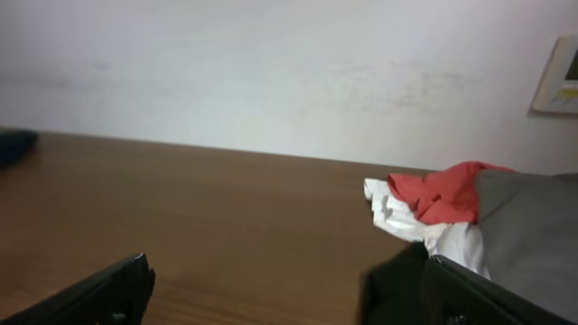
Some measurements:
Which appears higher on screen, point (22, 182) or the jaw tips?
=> Point (22, 182).
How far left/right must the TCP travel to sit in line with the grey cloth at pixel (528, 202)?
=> Right by 32.2 centimeters.
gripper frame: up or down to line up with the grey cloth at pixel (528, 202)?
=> Down.
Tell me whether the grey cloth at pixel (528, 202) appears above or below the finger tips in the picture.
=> Above.
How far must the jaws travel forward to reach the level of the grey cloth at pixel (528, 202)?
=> 26.1 centimeters.
